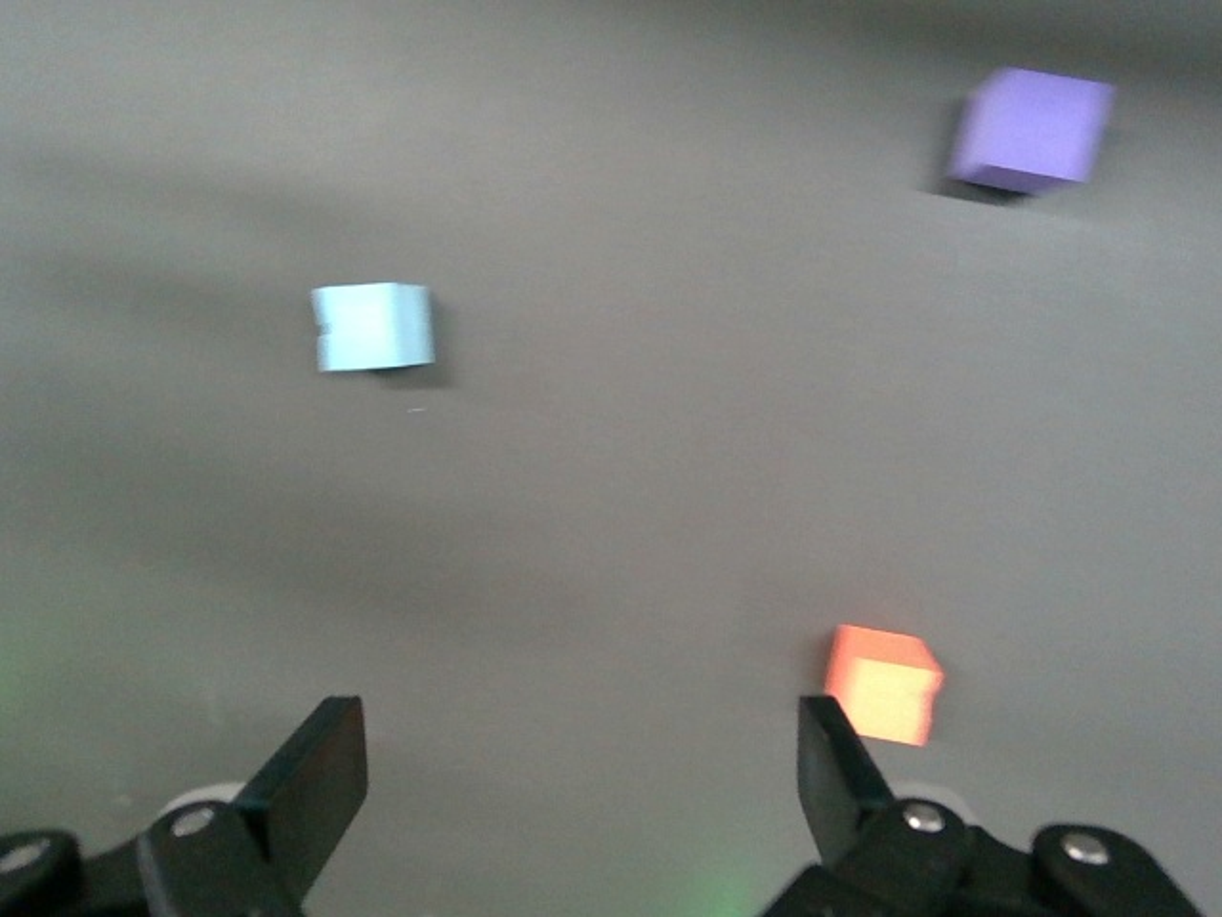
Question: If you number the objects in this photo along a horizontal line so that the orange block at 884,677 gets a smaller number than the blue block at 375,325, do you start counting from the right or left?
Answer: right

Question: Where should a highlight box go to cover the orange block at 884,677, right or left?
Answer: right

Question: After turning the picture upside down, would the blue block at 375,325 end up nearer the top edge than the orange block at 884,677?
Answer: no

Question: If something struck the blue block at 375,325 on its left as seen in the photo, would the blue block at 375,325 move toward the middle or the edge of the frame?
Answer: the middle

